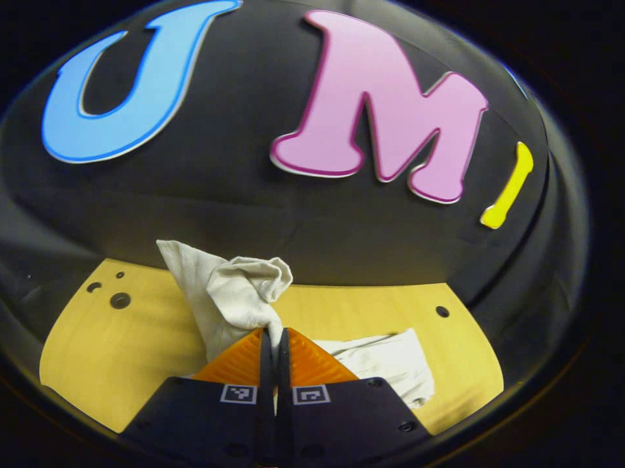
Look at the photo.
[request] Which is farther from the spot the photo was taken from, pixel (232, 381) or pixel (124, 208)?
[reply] Pixel (124, 208)
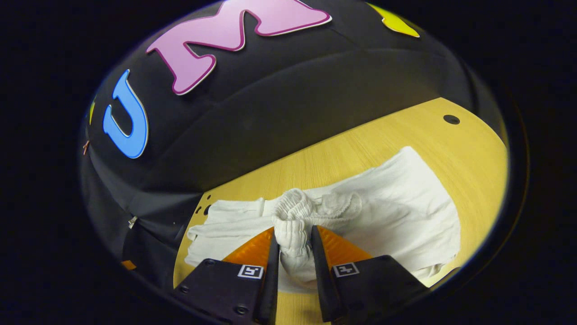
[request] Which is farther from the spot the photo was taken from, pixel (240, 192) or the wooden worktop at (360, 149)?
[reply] Pixel (240, 192)
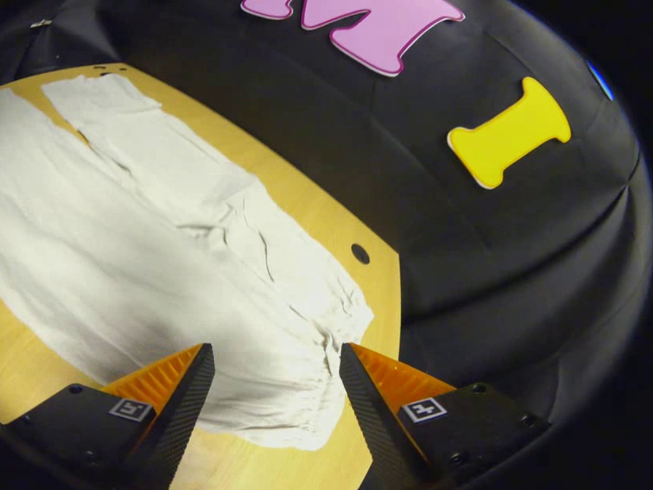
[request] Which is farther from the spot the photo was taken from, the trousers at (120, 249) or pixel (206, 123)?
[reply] Pixel (206, 123)
